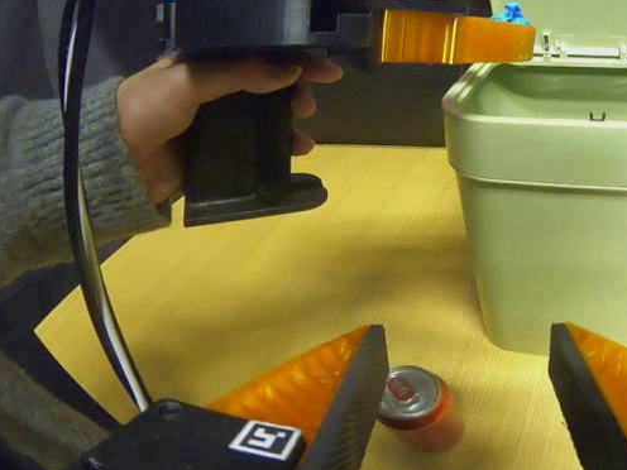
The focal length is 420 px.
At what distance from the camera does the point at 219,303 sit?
21.74 inches

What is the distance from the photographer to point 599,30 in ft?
0.807

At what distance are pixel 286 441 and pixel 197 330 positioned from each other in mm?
472

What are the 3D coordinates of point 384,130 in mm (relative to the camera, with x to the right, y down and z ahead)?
(130, -222, 735)

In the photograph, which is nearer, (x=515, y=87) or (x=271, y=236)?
(x=515, y=87)

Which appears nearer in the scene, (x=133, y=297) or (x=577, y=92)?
(x=577, y=92)

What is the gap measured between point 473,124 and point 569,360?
0.148 m

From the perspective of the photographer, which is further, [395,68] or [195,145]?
[395,68]

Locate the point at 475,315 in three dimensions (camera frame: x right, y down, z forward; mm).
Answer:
(165, 102, 403)

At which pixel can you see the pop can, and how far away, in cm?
(419, 407), 23.7 cm

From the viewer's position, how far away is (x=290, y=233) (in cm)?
63.8

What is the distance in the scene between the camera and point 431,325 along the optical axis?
416 millimetres

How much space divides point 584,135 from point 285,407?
185 mm

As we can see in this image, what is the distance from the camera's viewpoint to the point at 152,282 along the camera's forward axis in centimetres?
63.9

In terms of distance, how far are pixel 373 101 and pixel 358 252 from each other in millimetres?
322

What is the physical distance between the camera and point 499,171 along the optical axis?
0.204 metres

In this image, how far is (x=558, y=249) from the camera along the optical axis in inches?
8.80

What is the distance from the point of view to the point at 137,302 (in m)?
0.605
